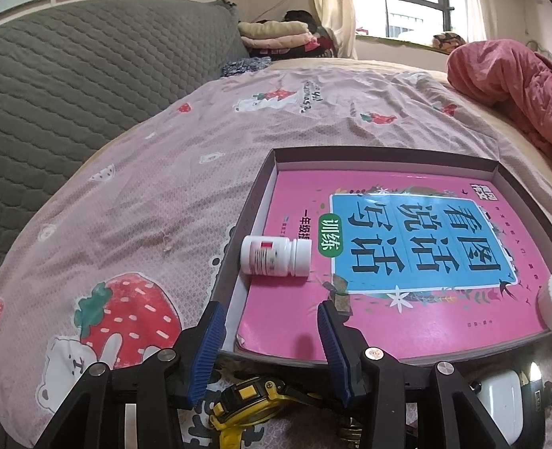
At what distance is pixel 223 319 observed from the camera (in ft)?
0.35

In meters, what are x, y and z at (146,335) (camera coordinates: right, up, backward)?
(-0.092, -0.076, -0.142)

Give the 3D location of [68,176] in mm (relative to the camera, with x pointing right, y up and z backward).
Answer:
(-485, 126, -418)

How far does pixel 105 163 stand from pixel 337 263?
469mm

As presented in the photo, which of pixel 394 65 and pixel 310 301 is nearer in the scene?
pixel 310 301

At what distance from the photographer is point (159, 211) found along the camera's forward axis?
249mm

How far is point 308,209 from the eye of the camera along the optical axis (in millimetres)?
227

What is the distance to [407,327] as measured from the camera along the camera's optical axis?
128mm

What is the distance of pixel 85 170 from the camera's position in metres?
0.39

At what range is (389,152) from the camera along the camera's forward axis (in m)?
0.25

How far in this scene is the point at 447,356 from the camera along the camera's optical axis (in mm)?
98

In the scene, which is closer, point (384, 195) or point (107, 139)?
point (384, 195)

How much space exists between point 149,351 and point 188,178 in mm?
220

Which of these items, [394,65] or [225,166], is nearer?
[225,166]

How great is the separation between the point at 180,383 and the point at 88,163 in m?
0.59

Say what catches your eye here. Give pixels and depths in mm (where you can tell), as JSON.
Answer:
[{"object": "yellow tape measure", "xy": [250, 399], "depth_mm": 86}, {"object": "white earbud case", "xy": [505, 403]}, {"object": "white pill bottle", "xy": [275, 256], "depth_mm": 157}, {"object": "grey quilted backrest", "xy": [59, 90]}, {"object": "dark shallow tray", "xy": [376, 154], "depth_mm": 257}, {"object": "pink book", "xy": [397, 329], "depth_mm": 129}]

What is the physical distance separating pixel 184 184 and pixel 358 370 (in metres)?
0.28

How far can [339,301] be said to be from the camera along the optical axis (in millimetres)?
151
